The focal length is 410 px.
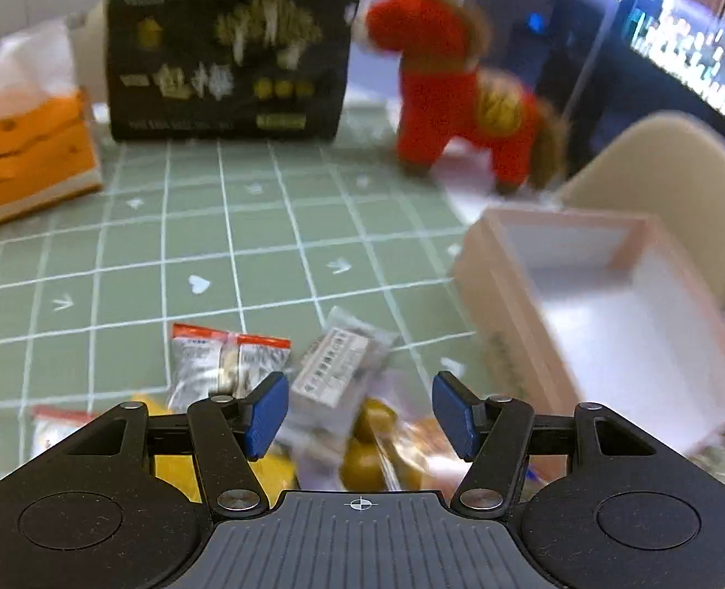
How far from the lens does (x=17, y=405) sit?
17.7 cm

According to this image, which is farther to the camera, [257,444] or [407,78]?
[407,78]

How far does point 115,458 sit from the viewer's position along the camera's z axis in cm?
6.5

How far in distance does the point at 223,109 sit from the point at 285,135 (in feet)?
0.22

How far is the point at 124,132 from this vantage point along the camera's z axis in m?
0.34

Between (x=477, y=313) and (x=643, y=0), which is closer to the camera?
(x=477, y=313)

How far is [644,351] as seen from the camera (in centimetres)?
29.5

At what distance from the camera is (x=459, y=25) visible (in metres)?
0.30

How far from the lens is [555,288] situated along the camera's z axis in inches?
12.56

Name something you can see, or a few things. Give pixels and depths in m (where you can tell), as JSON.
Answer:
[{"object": "red plush horse", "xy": [462, 94], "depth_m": 0.336}, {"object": "red-topped packet", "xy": [226, 361], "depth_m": 0.218}, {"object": "beige chair", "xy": [682, 204], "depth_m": 0.577}, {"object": "black bag", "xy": [229, 66], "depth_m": 0.322}, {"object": "orange tissue box", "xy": [22, 165], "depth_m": 0.234}, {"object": "white label", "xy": [339, 366]}]

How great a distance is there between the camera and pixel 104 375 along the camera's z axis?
206 mm

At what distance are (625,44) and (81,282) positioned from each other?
2.27 meters

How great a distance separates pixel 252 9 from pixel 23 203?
260mm

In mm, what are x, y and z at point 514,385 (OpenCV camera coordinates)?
(92, 55, 234)

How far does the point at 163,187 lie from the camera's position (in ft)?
1.03

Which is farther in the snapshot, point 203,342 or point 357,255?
point 357,255

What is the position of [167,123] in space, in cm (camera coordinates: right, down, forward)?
(-18.9, -16.5, 34.3)

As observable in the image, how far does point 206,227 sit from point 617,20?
2.20 metres
